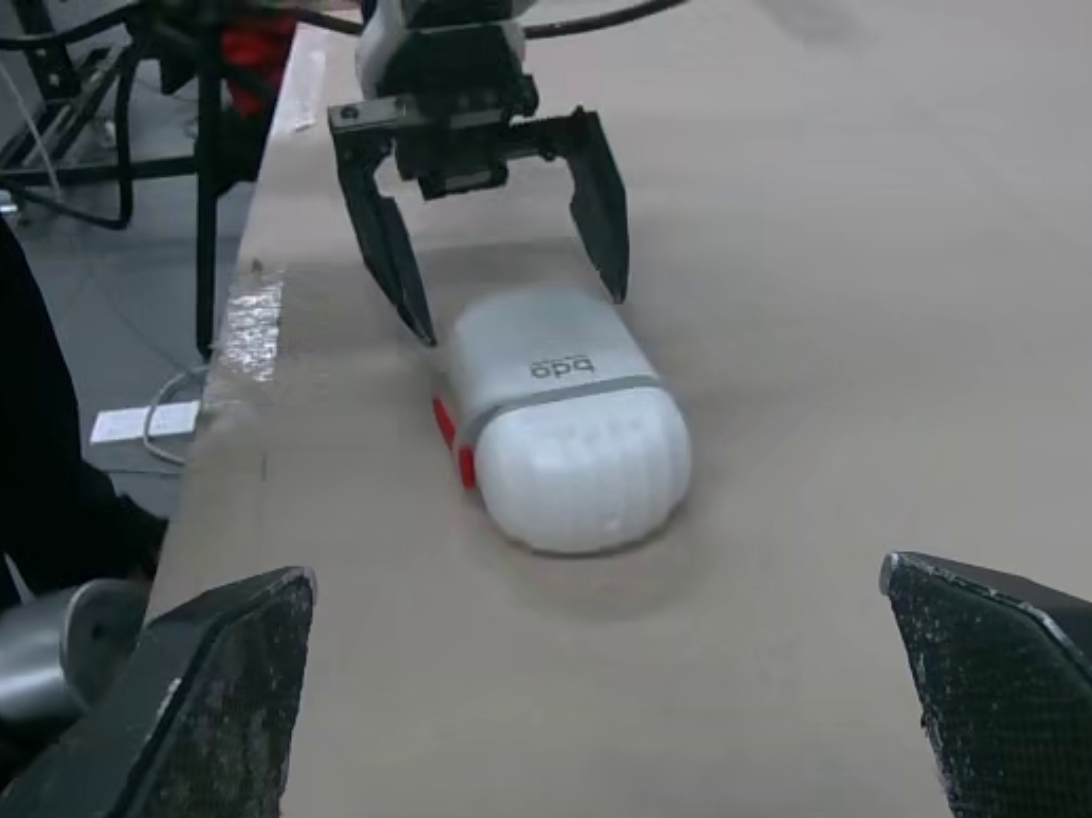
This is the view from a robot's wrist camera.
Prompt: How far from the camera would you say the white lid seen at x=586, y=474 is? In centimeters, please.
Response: The white lid seen at x=586, y=474 lies at roughly 23.5 centimeters from the camera.

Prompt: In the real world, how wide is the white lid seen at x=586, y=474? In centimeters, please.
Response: To grasp the white lid seen at x=586, y=474, the gripper must open about 6.2 centimeters.

